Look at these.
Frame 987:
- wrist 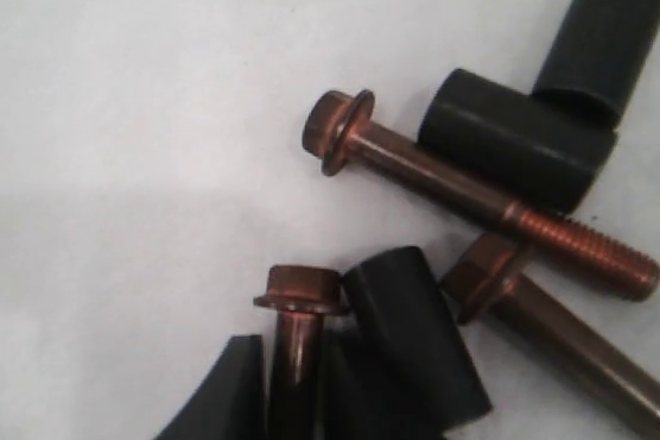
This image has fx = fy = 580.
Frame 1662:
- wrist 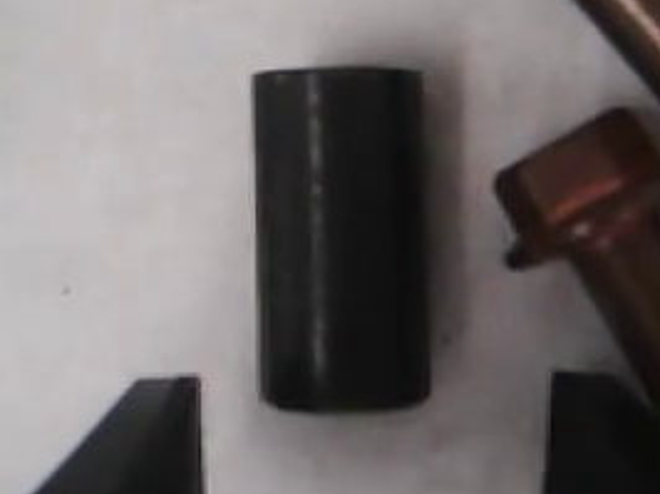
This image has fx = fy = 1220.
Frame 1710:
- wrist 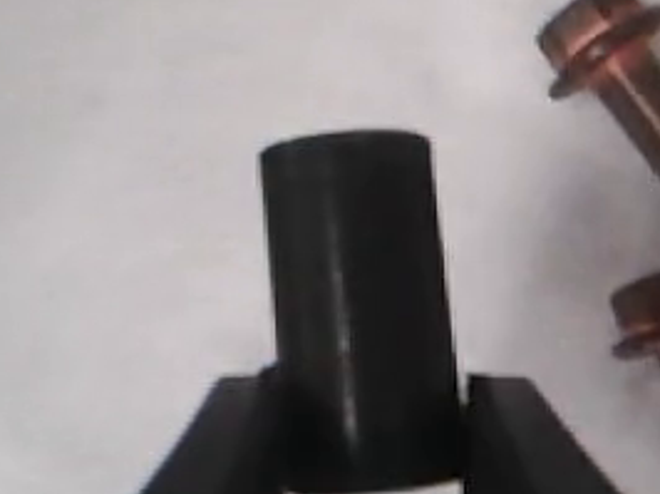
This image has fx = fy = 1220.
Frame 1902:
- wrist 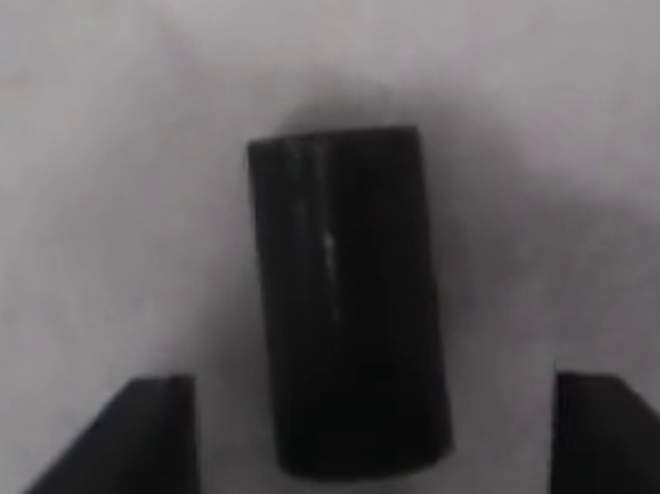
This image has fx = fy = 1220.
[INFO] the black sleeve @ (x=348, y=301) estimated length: 0.03 m
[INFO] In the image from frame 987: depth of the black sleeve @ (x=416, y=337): 0.10 m
